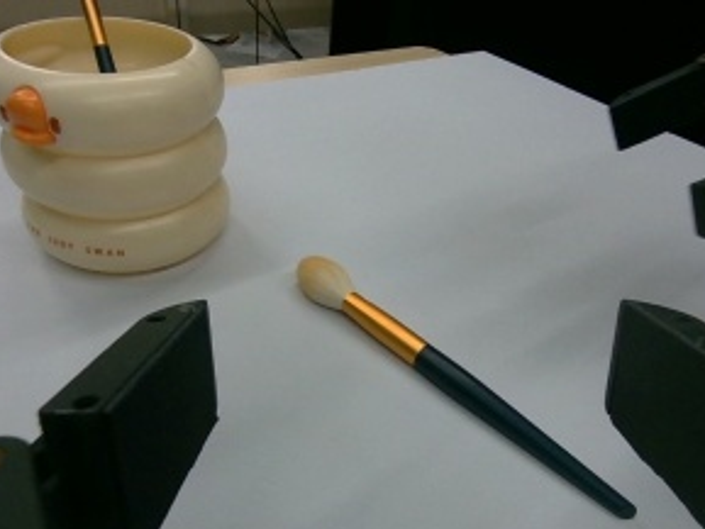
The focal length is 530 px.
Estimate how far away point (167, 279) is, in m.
0.270
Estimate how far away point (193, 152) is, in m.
0.247
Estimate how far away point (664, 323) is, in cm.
8.5
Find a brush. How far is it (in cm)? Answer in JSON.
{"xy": [325, 284], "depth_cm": 26.0}
